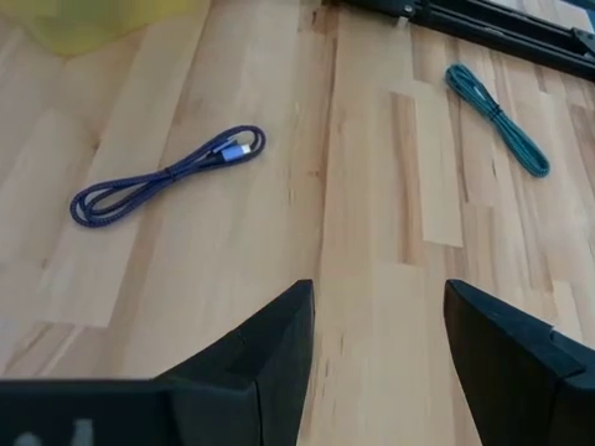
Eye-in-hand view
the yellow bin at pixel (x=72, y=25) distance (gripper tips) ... 369 millimetres
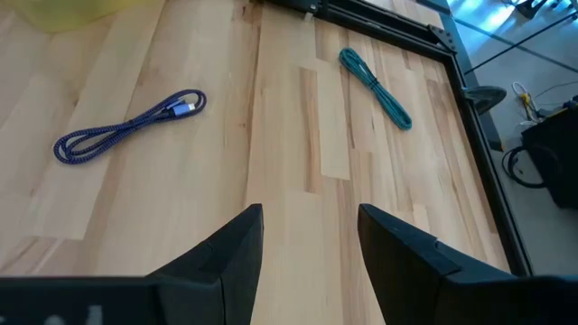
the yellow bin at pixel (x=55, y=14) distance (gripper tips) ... 383 millimetres
